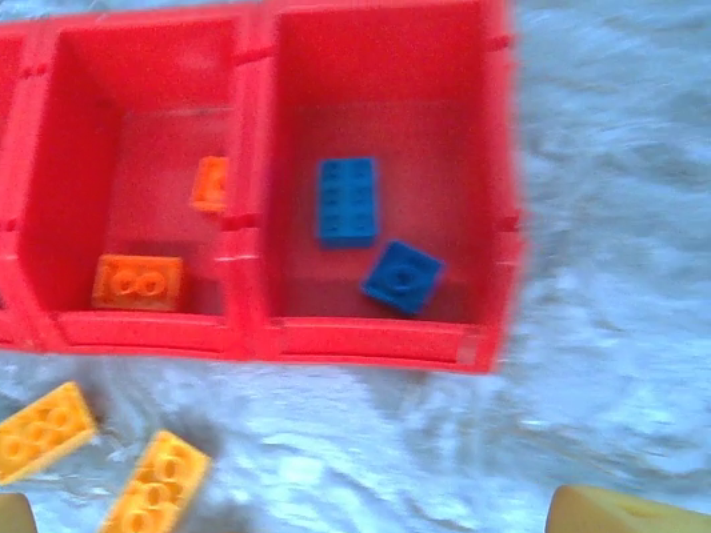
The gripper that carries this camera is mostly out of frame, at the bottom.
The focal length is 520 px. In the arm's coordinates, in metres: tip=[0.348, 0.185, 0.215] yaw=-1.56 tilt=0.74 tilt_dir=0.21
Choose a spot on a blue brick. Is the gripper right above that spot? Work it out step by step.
Blue brick: at (400, 281)
Spot straight below the gripper: (356, 484)
Offset right in the image ≈ 0.030 m
Offset up in the image ≈ 0.103 m
Image right, in the arm's axes = (cos(yaw), sin(yaw)) = (cos(-1.56), sin(-1.56)) = (0.011, -1.000)
Image up, in the arm's axes = (-sin(yaw), cos(yaw)) = (1.000, 0.011)
Move = offset right × image right + offset up × image up = 0.030 × (0.011, -1.000) + 0.103 × (1.000, 0.011) = (0.103, -0.029) m
New position = tip + move = (0.348, 0.185) + (0.103, -0.029) = (0.451, 0.156) m
Length of the move = √(0.103² + (-0.029)²) = 0.107 m
Lined up (within 0.02 m)? 0.107 ≥ 0.02, so no
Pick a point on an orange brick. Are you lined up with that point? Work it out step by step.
Orange brick: at (128, 281)
Spot straight below the gripper: (356, 484)
Offset right in the image ≈ -0.124 m
Offset up in the image ≈ 0.113 m
Image right, in the arm's axes = (cos(yaw), sin(yaw)) = (cos(-1.56), sin(-1.56)) = (0.011, -1.000)
Image up, in the arm's axes = (-sin(yaw), cos(yaw)) = (1.000, 0.011)
Move = offset right × image right + offset up × image up = -0.124 × (0.011, -1.000) + 0.113 × (1.000, 0.011) = (0.112, 0.125) m
New position = tip + move = (0.348, 0.185) + (0.112, 0.125) = (0.460, 0.310) m
Length of the move = √(0.112² + 0.125²) = 0.168 m
Lined up (within 0.02 m)? 0.168 ≥ 0.02, so no
